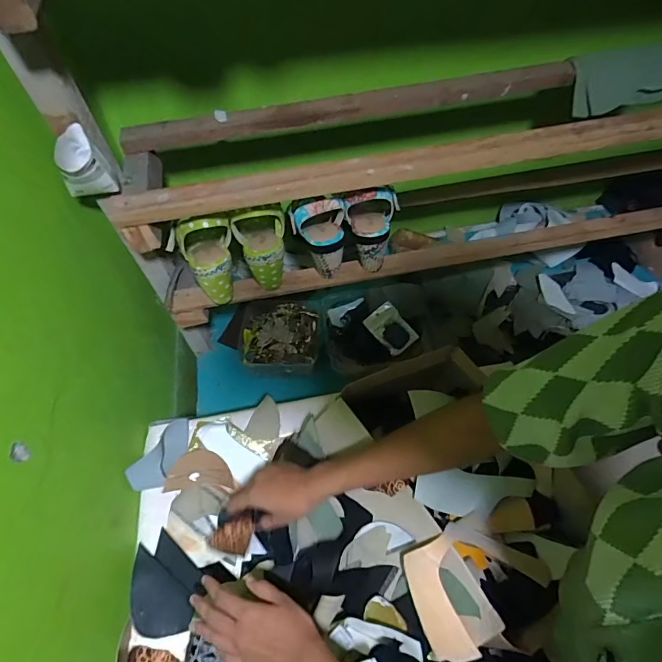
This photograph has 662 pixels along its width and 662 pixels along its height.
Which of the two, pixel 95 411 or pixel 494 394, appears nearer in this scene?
pixel 494 394

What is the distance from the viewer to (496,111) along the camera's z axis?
2.865 feet

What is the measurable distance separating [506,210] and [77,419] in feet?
3.483

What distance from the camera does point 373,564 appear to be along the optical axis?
1.766ft

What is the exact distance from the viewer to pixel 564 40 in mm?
902

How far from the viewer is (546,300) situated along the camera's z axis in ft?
3.173

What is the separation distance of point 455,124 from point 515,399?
71.8 centimetres

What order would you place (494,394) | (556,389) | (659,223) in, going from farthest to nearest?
(659,223) → (494,394) → (556,389)

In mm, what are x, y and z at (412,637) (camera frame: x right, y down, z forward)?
(91, 341, 476)

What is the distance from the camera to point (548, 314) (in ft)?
3.109

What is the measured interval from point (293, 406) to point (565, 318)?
0.639 m

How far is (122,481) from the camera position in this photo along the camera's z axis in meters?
0.601

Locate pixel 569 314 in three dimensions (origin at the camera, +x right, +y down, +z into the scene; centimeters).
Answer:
(52.6, -3.7, 94.4)

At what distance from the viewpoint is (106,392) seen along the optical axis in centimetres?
61.7

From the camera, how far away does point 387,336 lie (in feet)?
2.840

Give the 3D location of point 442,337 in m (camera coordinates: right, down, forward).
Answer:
(0.236, 0.014, 0.901)

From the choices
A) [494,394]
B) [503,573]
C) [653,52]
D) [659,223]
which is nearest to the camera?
[494,394]

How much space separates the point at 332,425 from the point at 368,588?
204 millimetres

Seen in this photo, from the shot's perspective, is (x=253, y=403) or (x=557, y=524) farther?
(x=253, y=403)

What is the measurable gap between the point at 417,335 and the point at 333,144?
41.8 centimetres

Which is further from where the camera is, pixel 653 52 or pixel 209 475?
pixel 653 52

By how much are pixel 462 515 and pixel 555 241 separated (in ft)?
1.635

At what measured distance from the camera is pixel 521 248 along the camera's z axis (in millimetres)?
749
